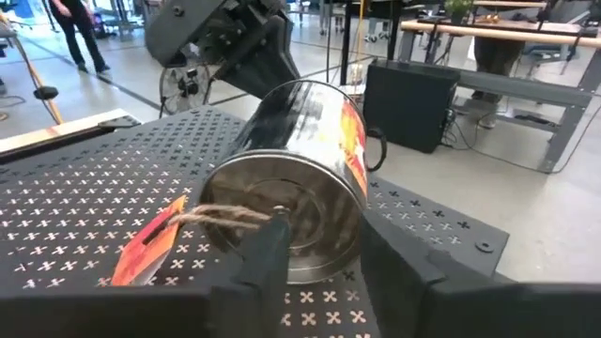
From the look of it, the spot at (155, 169) is 24.2 centimeters from the camera.
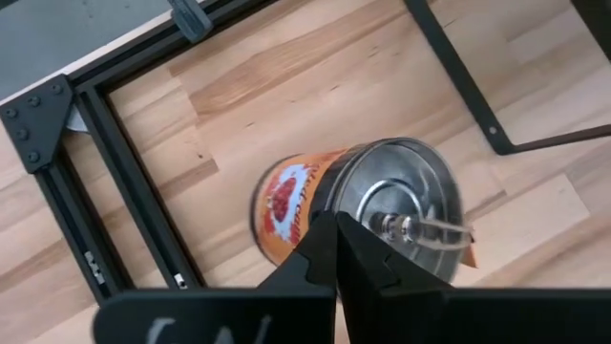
From the look of it, the spot at (378, 280) is 6.1 centimeters from the camera.
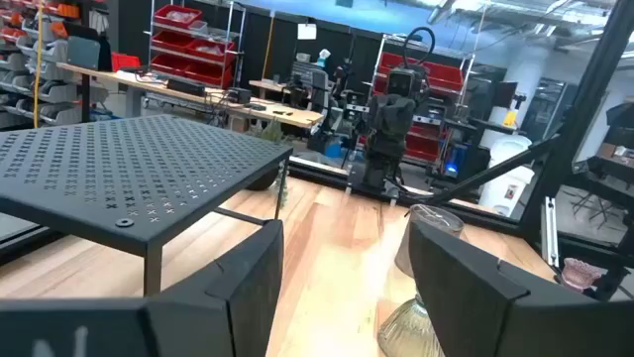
From the look of it, the spot at (60, 79) is 239.9 centimeters from the camera.
